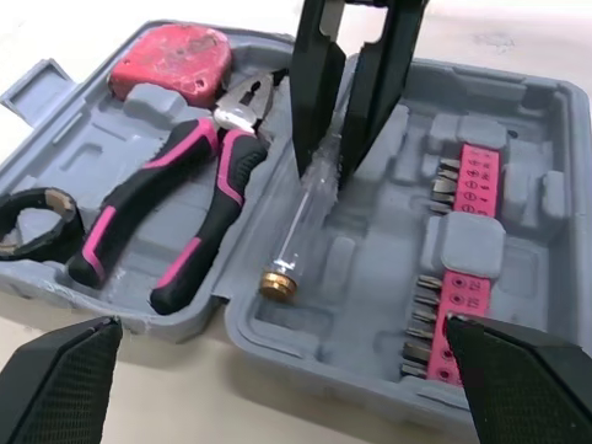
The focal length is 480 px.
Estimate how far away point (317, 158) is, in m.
0.195
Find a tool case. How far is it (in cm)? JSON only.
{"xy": [334, 343], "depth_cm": 17.7}
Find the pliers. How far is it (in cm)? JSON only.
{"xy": [317, 55], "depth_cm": 18.2}
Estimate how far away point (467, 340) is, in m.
0.095
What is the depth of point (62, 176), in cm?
23.6
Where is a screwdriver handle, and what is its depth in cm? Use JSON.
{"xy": [243, 153], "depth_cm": 22.2}
